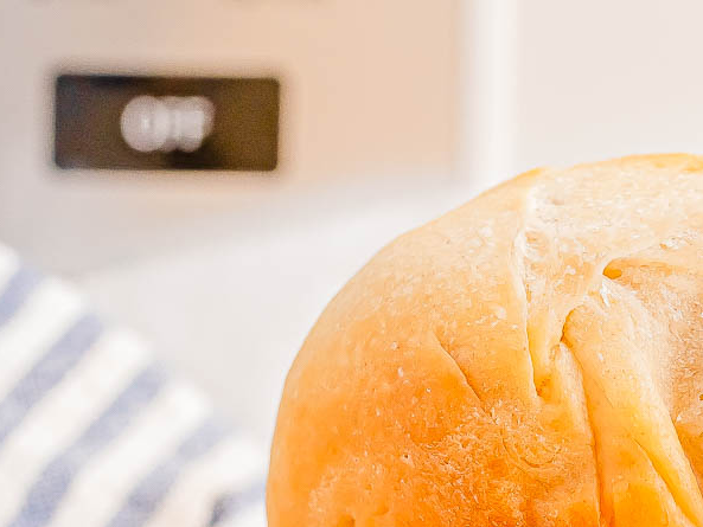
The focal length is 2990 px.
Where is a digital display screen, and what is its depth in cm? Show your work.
Position in the image: (165, 123)
Edge pixels: (55, 120), (279, 128)
Size in the image = √((279 − 55)² + (128 − 120)²) = 224 px
True size ≈ 3.8 cm
Distance = focal length × true size ÷ size in the image = 2990 × 3.8 ÷ 224 = 50.7 cm
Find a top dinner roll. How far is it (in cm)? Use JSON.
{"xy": [658, 430], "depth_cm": 26.4}
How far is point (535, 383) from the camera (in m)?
0.27
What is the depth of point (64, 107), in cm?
50.4
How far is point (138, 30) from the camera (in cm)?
50.1
